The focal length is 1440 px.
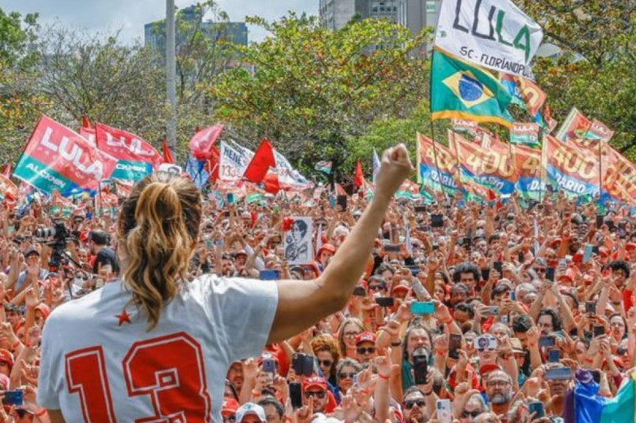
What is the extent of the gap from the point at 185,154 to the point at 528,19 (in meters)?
26.3

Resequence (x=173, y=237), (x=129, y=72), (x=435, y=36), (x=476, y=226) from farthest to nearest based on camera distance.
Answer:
(x=129, y=72)
(x=476, y=226)
(x=435, y=36)
(x=173, y=237)

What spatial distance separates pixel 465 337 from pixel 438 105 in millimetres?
5874

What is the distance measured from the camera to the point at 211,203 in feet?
80.8

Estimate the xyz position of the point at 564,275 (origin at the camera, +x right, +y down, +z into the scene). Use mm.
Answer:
(2218, 579, 13056)

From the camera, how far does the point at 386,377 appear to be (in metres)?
7.00

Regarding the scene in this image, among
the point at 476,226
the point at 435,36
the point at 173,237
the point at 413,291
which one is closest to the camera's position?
the point at 173,237

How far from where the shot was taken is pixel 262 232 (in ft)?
57.9

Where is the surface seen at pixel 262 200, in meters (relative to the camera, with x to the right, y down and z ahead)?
(-1.03, -0.21, 27.04)

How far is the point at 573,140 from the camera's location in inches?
933

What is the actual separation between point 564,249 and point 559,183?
6.58 meters

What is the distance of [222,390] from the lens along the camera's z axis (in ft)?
9.64

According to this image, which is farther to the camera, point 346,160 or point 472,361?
point 346,160

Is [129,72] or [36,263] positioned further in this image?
[129,72]

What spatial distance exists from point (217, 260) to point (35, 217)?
8574mm

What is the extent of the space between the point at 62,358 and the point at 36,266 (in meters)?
9.69

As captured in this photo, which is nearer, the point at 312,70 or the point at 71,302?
the point at 71,302

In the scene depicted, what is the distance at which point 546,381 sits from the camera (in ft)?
25.3

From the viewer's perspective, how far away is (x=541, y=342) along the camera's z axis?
30.6 ft

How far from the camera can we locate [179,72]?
60.8 meters

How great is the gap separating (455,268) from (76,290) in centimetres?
362

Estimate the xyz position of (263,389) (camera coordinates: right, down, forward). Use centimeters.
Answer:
(-29, 94, 763)

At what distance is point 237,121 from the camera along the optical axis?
46130 millimetres
